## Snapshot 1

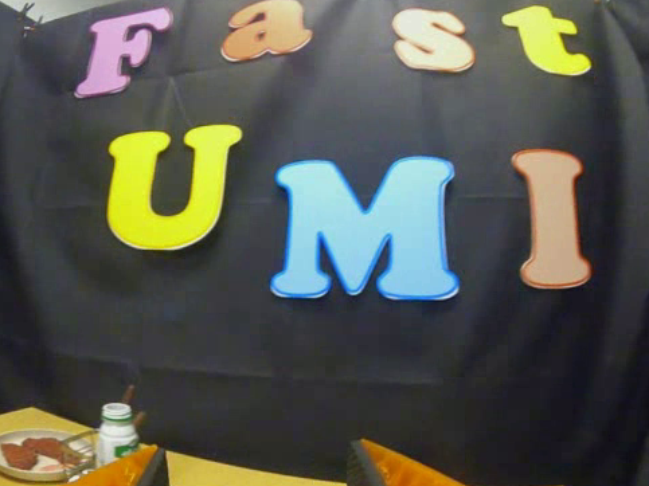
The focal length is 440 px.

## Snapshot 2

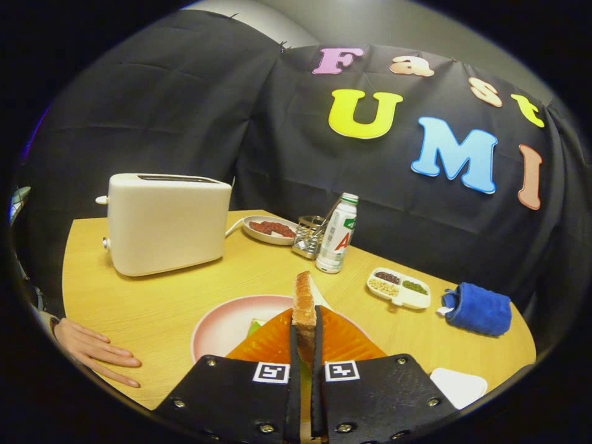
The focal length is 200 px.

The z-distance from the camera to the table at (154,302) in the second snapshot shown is 21.7 cm.
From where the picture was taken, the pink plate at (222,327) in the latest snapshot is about 19.8 cm away.
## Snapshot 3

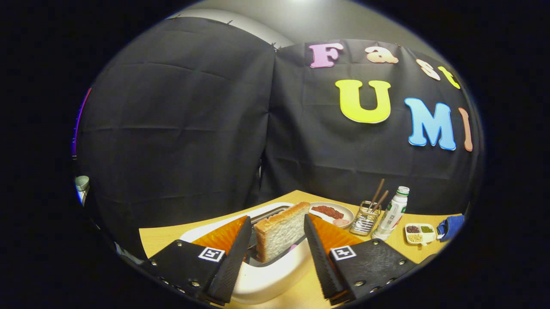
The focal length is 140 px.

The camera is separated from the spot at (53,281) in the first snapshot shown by 90.8 cm.
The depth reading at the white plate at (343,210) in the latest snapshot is 46.7 cm.
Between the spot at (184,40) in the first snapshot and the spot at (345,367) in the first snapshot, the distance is 103.1 cm.
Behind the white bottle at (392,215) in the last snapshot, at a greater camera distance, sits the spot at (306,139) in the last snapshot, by 55.4 cm.
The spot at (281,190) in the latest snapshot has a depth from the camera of 91.1 cm.
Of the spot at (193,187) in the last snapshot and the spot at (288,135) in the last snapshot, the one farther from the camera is the spot at (288,135) in the last snapshot.
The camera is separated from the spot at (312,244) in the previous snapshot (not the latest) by 47.9 cm.
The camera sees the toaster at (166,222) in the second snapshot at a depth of 25.8 cm.
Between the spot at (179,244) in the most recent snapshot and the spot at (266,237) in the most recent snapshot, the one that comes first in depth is the spot at (179,244) in the most recent snapshot.
